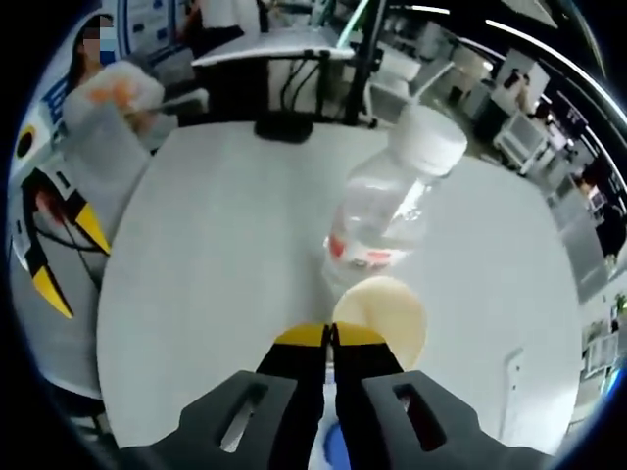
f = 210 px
<question>Which has the lower depth value, pixel (x=305, y=337) or pixel (x=346, y=304)?</question>
<answer>pixel (x=305, y=337)</answer>
<question>From the camera's point of view, is pixel (x=303, y=306) more than 8 centimeters away? Yes or no?</question>
<answer>Yes</answer>
<question>distance camera pixel (x=436, y=232)
Answer in centimeters. Leave out the unit.</question>
<answer>26.1</answer>
<question>Pixel (x=236, y=185) and pixel (x=210, y=95): which is further from the camera?</question>
<answer>pixel (x=210, y=95)</answer>
<question>Depth estimate for pixel (x=354, y=153), please. Answer in centimeters. Leave out the unit.</question>
<answer>31.7</answer>
<question>How far apart, point to point, are pixel (x=305, y=337) and pixel (x=210, y=95) (centimeters)? Leave out the unit.</question>
<answer>103.4</answer>
